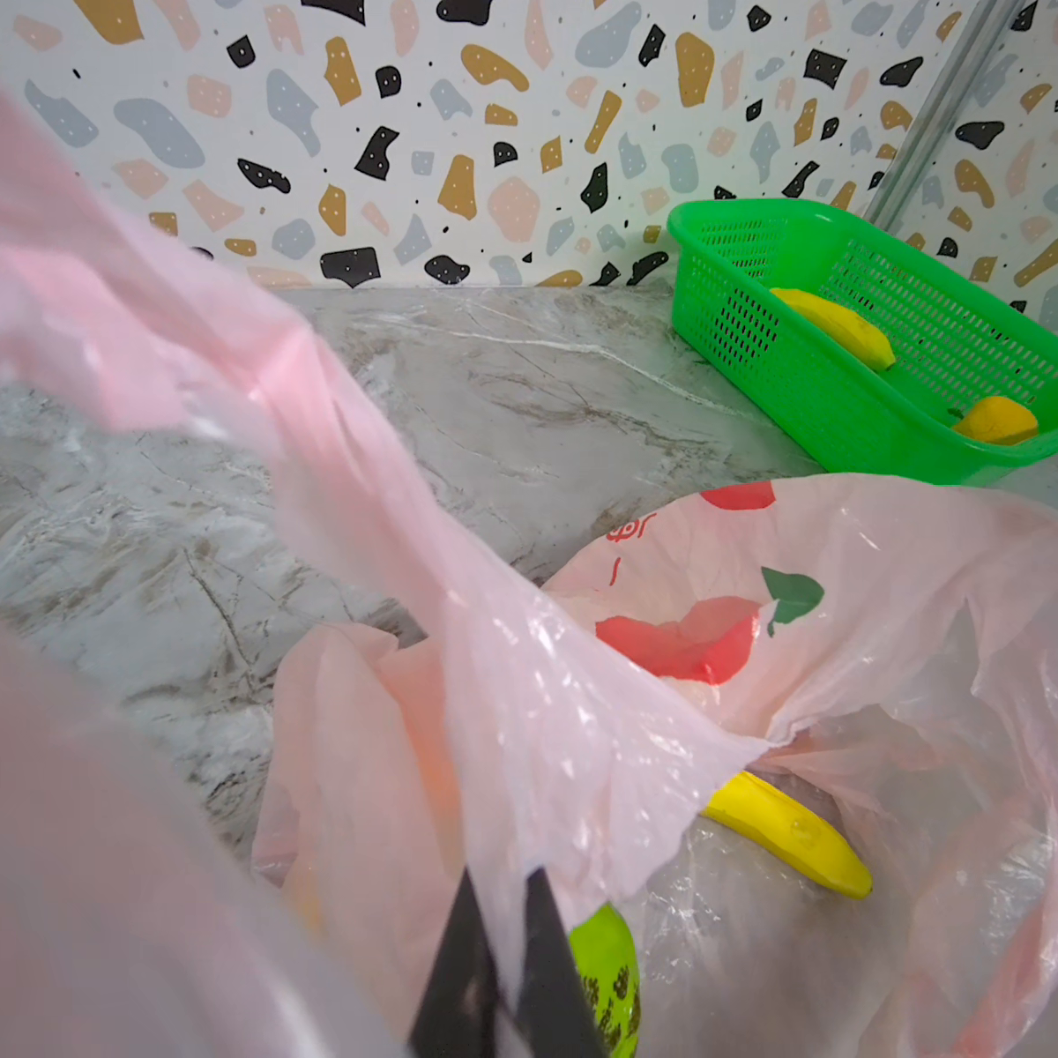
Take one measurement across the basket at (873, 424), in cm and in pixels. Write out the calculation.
True span: about 32.2 cm
Opposite edges: (674, 237), (1037, 461)
Apparent span = sqrt((1037 - 674)^2 + (461 - 237)^2) = 427 px
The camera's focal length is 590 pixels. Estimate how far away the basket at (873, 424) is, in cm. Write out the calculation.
Distance = focal length * true span / apparent span = 590 * 32.2 / 427 = 44.5 cm
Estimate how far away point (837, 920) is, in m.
0.285
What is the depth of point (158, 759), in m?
0.271
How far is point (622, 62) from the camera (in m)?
0.543
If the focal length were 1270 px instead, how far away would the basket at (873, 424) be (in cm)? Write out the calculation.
Distance = focal length * true span / apparent span = 1270 * 32.2 / 427 = 95.8 cm
